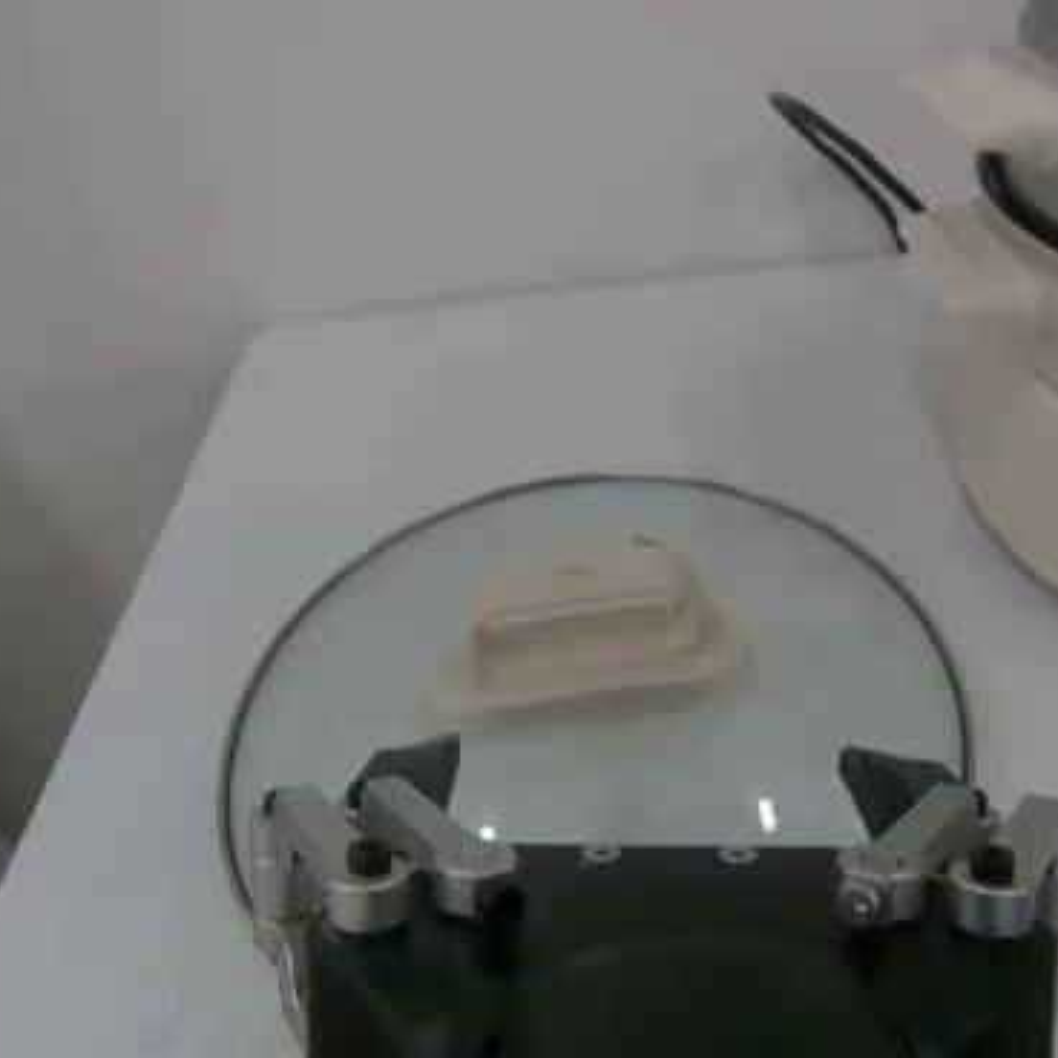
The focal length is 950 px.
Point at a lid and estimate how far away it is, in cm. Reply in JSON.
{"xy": [685, 751], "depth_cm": 33.7}
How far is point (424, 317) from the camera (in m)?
0.62
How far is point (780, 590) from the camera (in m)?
0.40
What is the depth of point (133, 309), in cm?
61.6
